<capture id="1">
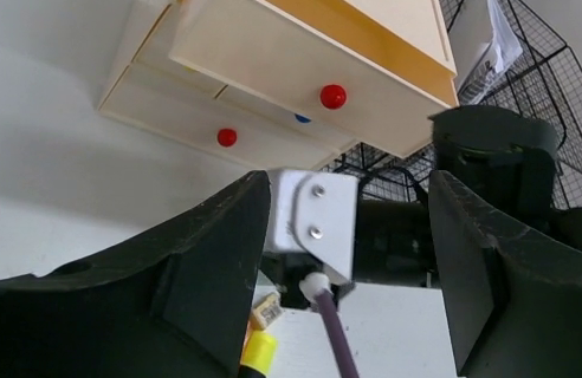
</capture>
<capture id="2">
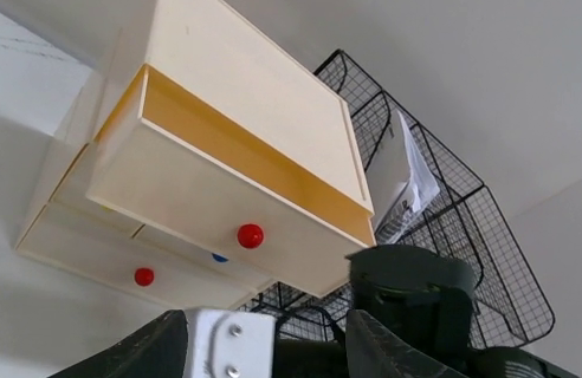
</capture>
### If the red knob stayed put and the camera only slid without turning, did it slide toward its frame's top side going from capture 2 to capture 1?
no

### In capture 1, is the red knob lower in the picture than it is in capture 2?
no

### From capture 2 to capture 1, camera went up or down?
down

